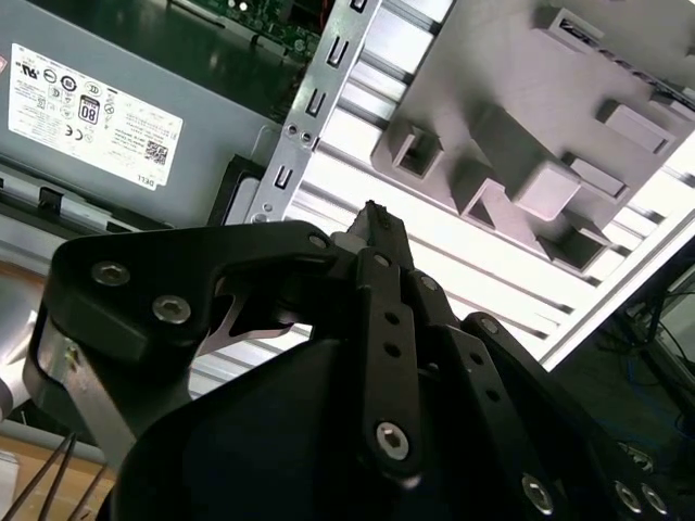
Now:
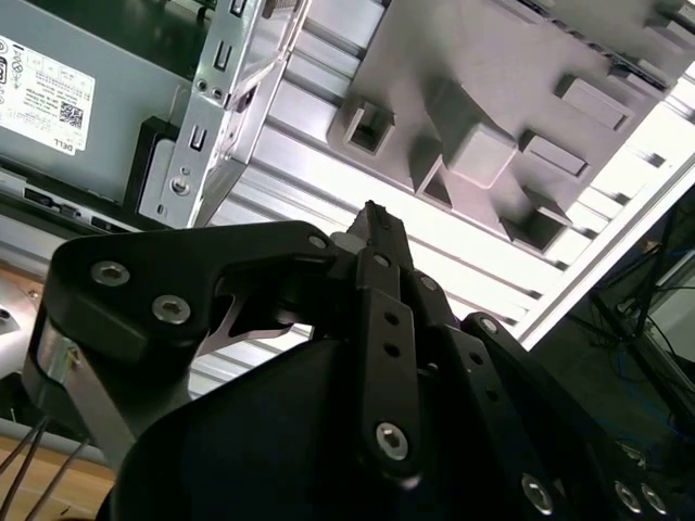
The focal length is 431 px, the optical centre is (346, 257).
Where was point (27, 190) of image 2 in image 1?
[109, 223]
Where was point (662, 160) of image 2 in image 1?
out of view
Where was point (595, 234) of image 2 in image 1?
[628, 252]
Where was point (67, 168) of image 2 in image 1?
[148, 203]
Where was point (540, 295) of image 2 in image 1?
[571, 310]
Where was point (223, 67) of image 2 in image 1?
[314, 113]
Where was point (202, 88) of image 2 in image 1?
[292, 131]
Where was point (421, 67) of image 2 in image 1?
[467, 93]
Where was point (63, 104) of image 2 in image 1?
[149, 143]
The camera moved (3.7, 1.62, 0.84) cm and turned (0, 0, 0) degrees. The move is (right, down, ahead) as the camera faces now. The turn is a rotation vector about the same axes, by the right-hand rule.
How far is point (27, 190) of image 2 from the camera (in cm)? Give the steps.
Same point in image 1: (109, 223)
Lens distortion: small
Corrected for the turn = (109, 223) rotated by (0, 0, 0) degrees = (109, 223)
Disparity in x = 109 - 27 = 82 px
Pixels from centre = 109 - 346 = -237 px
Depth = (focal length × move right - pixels from centre × move ahead) / disparity = (431 × 3.7 - (-237) × 0.84) / 82 = (1594.7 - (-199.08)) / 82 = 1793.78 / 82 = 21.9 cm
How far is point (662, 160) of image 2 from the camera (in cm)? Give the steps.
Same point in image 1: out of view, so can't triangulate
Depth by eye ≈ 35.8 cm
